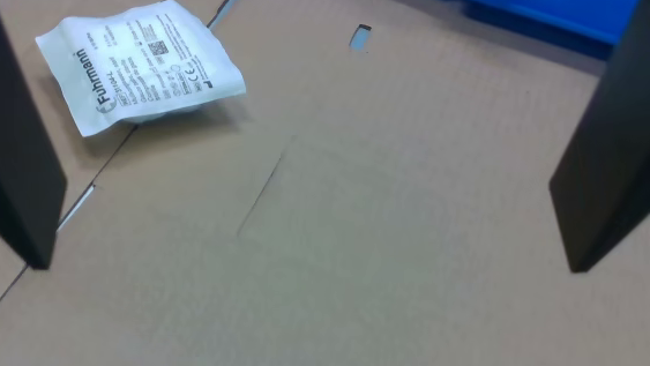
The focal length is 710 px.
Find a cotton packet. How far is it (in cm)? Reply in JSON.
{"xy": [139, 62], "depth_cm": 35.3}
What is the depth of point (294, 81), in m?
0.410
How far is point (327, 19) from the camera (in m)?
0.454
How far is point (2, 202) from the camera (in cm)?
9.7
